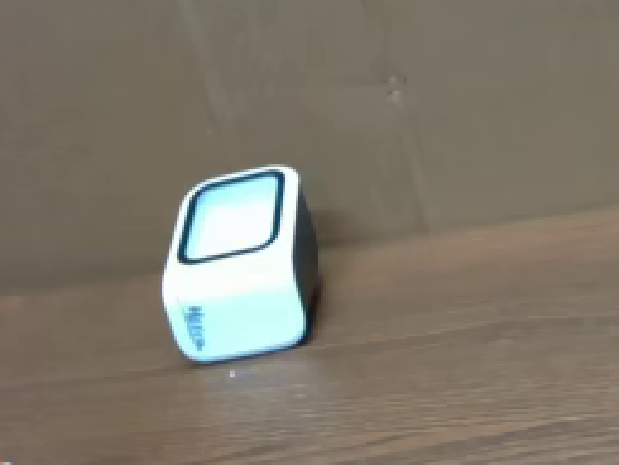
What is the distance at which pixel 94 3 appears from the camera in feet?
2.184

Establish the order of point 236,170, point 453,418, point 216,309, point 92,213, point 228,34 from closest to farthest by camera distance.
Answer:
point 453,418, point 216,309, point 228,34, point 236,170, point 92,213

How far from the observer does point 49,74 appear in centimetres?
70.8

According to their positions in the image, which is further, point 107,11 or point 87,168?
point 87,168

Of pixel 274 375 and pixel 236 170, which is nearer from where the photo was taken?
pixel 274 375

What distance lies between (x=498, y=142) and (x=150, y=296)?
31.3cm

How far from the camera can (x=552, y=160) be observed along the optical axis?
594 millimetres

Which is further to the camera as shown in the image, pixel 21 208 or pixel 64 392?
pixel 21 208

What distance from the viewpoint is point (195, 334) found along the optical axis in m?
0.547

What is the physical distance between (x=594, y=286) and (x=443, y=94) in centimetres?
19.0

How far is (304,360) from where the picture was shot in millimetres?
524

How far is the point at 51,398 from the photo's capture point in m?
0.587

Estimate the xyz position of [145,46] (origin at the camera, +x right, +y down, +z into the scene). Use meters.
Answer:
(-0.123, -0.143, 0.667)

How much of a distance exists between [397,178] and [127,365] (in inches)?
9.52

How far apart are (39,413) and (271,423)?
0.186m

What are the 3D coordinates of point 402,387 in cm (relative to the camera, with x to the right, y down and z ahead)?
(5.4, 8.8, 46.0)

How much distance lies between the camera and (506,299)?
0.515 metres

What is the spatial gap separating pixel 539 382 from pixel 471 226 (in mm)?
234

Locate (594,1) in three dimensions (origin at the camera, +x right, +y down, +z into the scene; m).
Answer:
(0.194, -0.157, 0.537)

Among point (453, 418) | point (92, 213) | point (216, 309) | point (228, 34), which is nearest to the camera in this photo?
point (453, 418)

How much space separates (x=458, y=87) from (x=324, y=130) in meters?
0.112

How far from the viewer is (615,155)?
576 millimetres

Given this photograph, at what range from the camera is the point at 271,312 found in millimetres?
532
